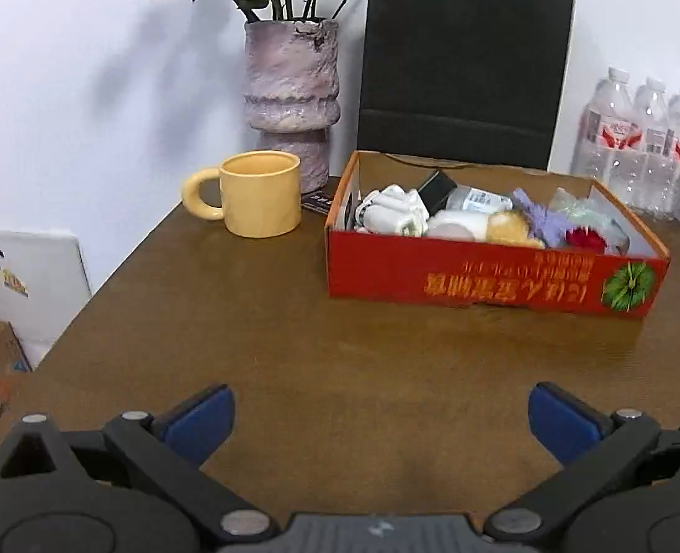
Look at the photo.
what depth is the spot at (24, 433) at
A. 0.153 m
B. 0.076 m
B.
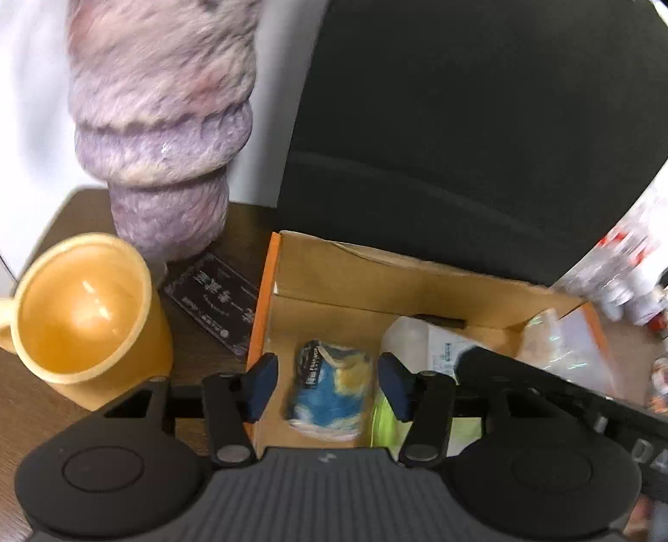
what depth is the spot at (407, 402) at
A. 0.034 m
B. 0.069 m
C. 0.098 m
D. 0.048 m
C.
